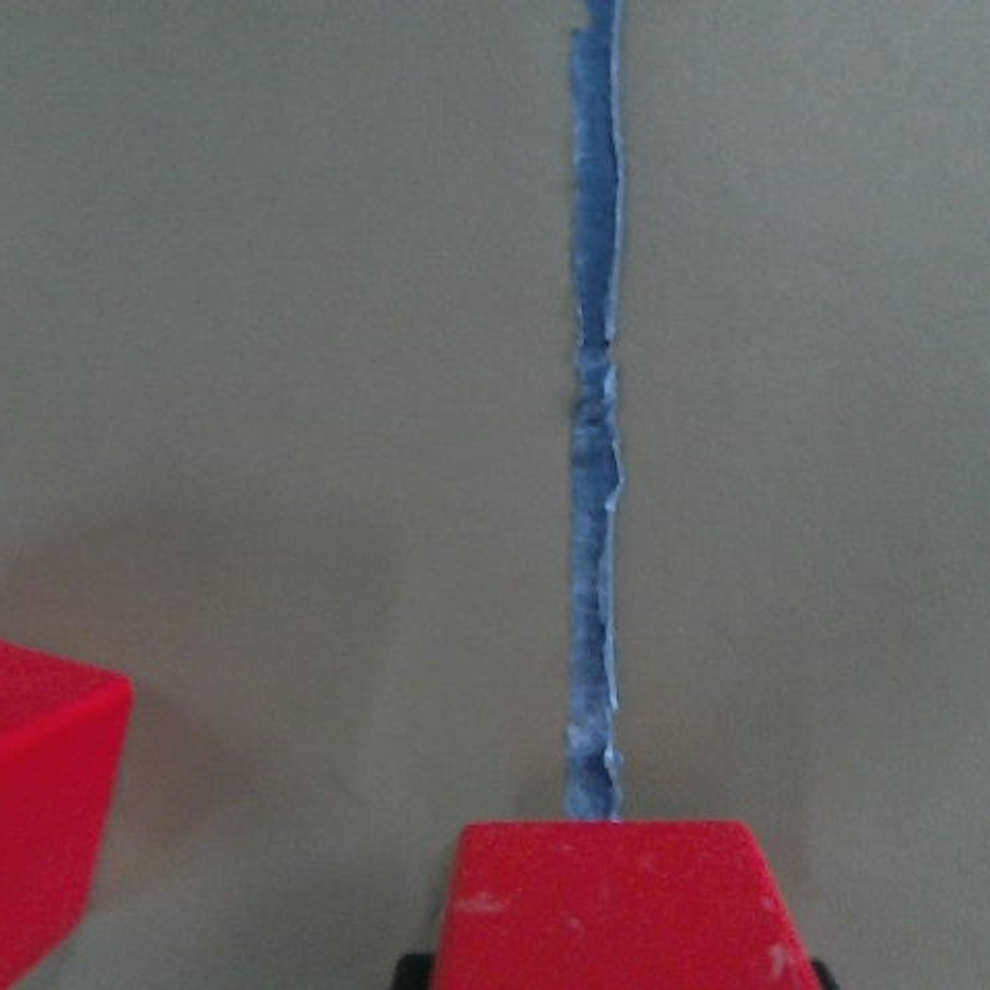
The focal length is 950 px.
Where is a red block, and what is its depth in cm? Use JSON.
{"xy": [559, 906], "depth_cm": 12.8}
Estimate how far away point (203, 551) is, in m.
0.18
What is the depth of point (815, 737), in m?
0.17
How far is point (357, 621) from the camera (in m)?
0.17
